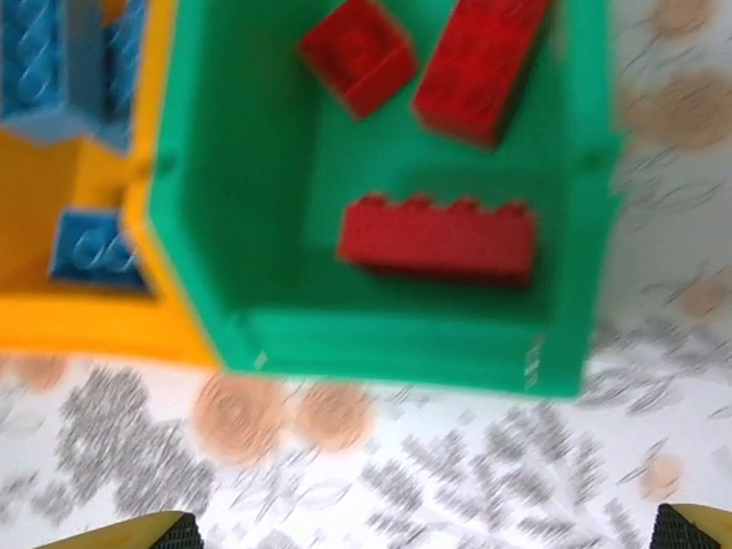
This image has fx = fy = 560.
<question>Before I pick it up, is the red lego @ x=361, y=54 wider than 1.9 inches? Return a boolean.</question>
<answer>False</answer>
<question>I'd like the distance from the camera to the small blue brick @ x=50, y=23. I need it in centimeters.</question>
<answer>21.3 centimeters from the camera.</answer>
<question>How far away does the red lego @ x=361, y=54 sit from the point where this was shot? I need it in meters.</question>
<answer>It's 0.206 meters away.</answer>
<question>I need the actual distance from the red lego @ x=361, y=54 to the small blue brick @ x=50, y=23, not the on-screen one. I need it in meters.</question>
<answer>Estimated: 0.124 meters.</answer>
